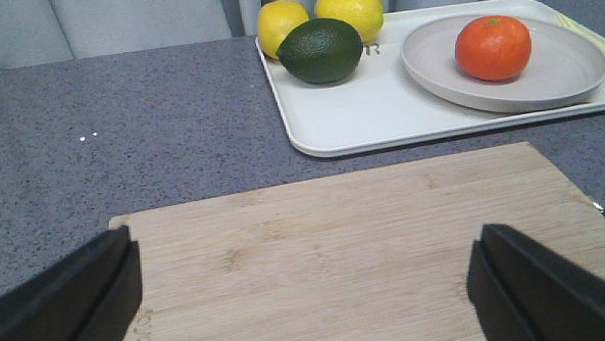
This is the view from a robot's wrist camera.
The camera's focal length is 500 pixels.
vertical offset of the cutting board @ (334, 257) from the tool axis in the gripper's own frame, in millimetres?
The gripper's vertical error to the cutting board @ (334, 257), expressed in its own frame, is 104mm down.
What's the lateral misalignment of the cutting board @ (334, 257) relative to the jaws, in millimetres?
The side offset from the fingertips to the cutting board @ (334, 257) works out to 22mm to the right.
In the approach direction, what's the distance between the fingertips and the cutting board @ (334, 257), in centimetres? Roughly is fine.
Counting only the direction the gripper points, the cutting board @ (334, 257) is ahead of the jaw tips by 17cm.
